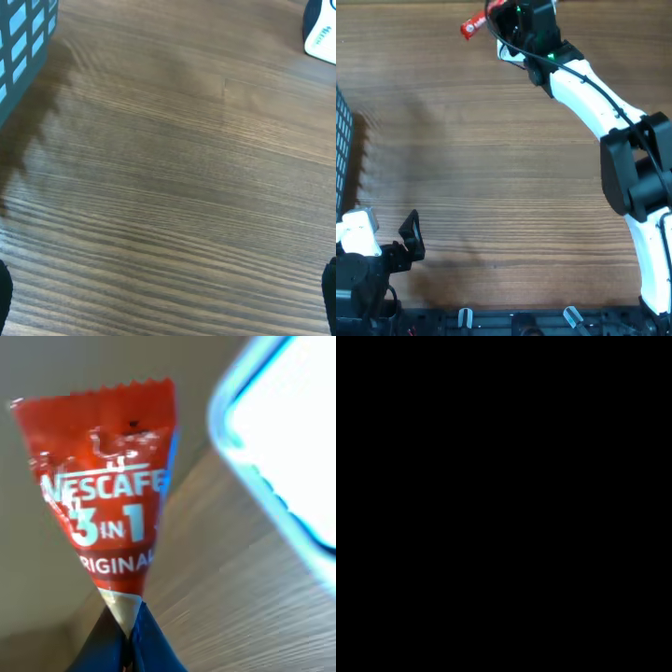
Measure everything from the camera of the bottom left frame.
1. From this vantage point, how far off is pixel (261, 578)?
24.3 cm.
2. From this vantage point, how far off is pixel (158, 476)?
6.6 cm.
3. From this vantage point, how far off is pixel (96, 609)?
54.4 cm.
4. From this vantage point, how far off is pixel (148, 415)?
6.4 cm.
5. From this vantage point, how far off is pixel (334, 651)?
20.0 cm.
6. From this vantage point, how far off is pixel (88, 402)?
6.2 cm.
